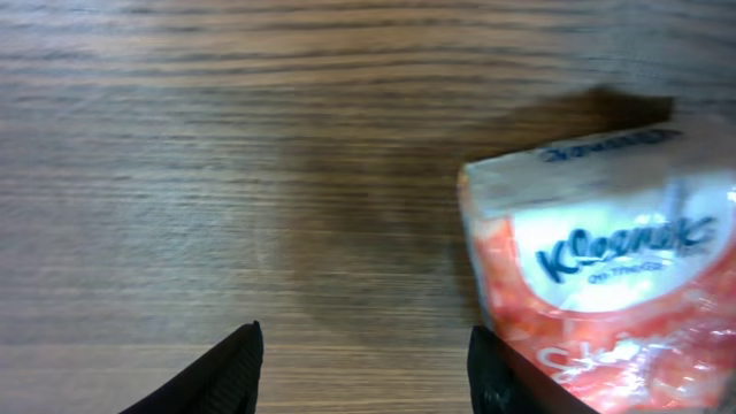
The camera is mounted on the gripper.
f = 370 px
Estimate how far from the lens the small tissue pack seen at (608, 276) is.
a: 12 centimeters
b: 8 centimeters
b: 8 centimeters
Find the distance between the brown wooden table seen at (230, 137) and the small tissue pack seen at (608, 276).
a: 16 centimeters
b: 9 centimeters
b: 9 centimeters
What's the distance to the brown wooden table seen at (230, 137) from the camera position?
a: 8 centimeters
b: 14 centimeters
a: 8 centimeters
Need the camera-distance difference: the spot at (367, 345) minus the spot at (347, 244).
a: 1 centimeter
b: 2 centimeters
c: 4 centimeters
b: 2 centimeters
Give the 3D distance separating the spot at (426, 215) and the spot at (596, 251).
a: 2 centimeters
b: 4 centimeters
b: 4 centimeters
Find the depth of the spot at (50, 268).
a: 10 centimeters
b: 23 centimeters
a: 10 centimeters
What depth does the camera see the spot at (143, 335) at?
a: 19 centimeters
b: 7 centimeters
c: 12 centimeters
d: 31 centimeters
c: 12 centimeters
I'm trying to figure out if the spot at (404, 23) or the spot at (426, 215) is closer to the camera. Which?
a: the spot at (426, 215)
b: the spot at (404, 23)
b: the spot at (404, 23)
